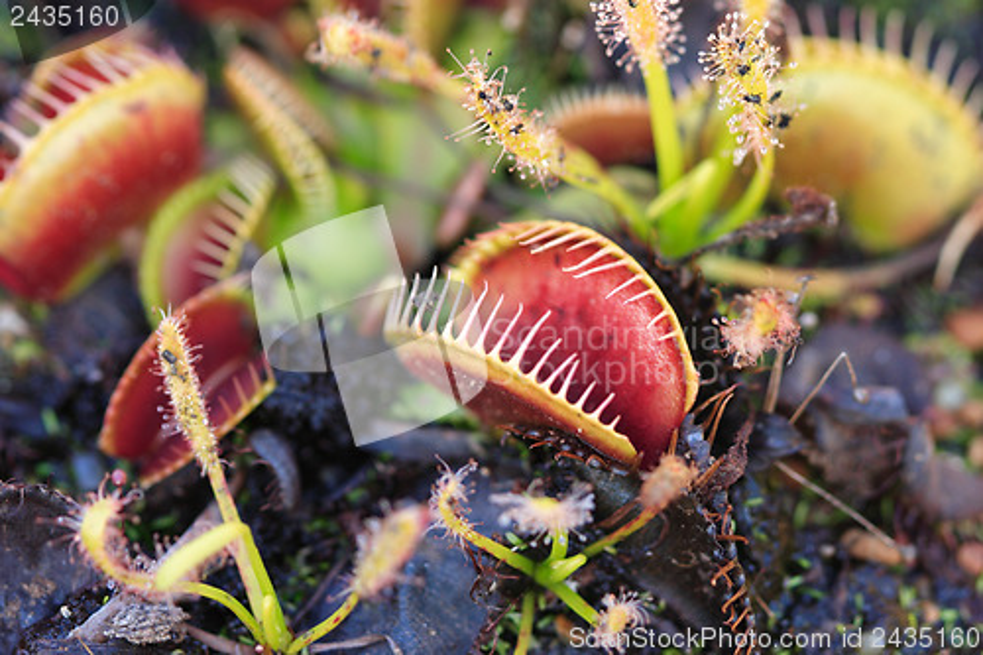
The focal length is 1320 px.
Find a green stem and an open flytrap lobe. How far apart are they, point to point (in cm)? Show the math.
Green stem: pixel (250, 567), depth ≈ 9.8 cm
Open flytrap lobe: pixel (555, 339), depth ≈ 10.1 cm
Gap across the image ≈ 2.8 cm
Depth gap = 10.1 − 9.8 = 0.3 cm
Straight-line distance = √(gap across the image² + depth gap²) = √(2.8² + 0.3²) = 2.8 cm
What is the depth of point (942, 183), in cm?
12.5
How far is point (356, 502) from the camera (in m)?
0.111
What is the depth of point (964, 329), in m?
0.130
